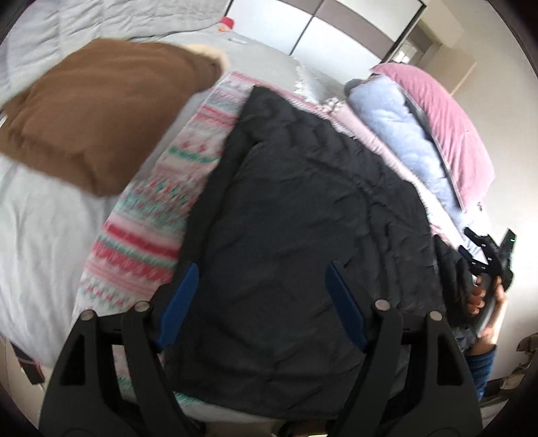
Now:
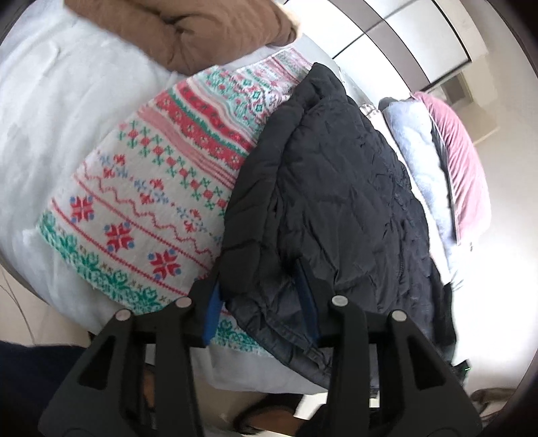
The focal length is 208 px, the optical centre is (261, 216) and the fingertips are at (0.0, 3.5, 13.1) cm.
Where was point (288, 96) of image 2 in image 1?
[217, 160]
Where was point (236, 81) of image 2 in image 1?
[150, 191]
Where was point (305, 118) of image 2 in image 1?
[228, 193]
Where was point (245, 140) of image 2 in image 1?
[175, 246]
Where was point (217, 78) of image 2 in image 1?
[133, 199]
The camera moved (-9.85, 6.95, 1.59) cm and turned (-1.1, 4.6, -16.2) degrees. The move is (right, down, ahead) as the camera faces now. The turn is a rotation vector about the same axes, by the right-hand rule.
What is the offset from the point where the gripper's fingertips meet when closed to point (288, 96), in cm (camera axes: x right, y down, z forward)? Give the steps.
Match in image 1: (217, 160)
Lens distortion: too large to triangulate
Depth by eye ≈ 25.7 cm
Right of the camera ≈ 3.8 cm
Down from the camera ≈ -17.0 cm
Offset = (right, down, depth) - fingertips = (3.8, -17.0, 25.7) - (0.0, 3.5, 13.1) = (3.8, -20.5, 12.6) cm
Would the fingertips close on that exact spot? no
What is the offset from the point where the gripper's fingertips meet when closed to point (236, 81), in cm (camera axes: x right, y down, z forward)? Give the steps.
Match in image 1: (150, 191)
Lens distortion: too large to triangulate
Depth by eye ≈ 19.1 cm
Right of the camera ≈ -2.7 cm
Down from the camera ≈ -14.8 cm
Offset = (right, down, depth) - fingertips = (-2.7, -14.8, 19.1) - (0.0, 3.5, 13.1) = (-2.7, -18.3, 6.0) cm
Would the fingertips close on that exact spot? no
